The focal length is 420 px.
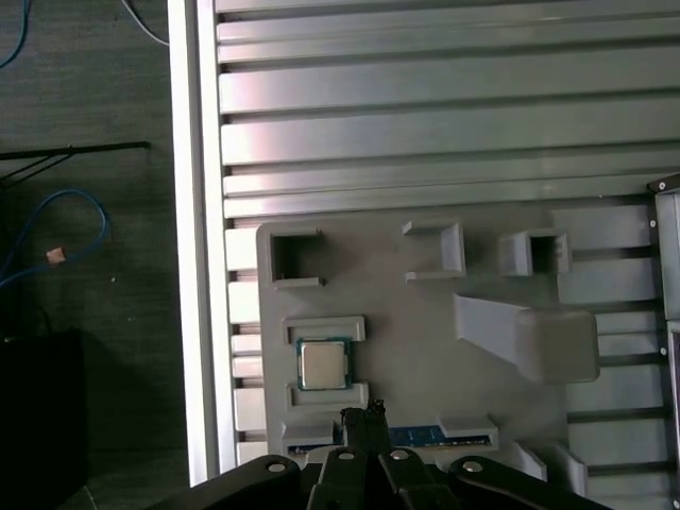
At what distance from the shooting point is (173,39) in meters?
0.324

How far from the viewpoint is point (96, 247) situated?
3.900 ft

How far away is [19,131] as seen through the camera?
1206 mm

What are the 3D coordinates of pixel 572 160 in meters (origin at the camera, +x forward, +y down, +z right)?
(0.315, -0.075, 0.175)

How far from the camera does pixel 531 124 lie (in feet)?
1.037

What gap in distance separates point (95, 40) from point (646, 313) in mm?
1464

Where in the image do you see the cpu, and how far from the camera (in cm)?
(321, 364), 29.2 cm

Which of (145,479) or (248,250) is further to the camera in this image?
(145,479)

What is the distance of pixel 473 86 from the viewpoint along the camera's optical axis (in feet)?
1.041

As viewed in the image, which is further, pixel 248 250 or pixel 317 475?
pixel 248 250

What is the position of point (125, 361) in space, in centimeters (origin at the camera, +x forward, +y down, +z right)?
(116.7, 28.4, -60.0)

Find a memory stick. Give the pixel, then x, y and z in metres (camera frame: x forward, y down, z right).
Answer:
[425,436], at (0.290, 0.122, 0.059)

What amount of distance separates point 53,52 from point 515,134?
4.635 ft

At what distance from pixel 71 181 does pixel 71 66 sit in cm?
33.6

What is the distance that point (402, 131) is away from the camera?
0.317m

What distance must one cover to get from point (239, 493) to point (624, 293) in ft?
1.058

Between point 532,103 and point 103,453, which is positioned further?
point 103,453

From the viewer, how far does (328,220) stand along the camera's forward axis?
310mm

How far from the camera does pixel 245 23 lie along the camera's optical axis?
32.3cm
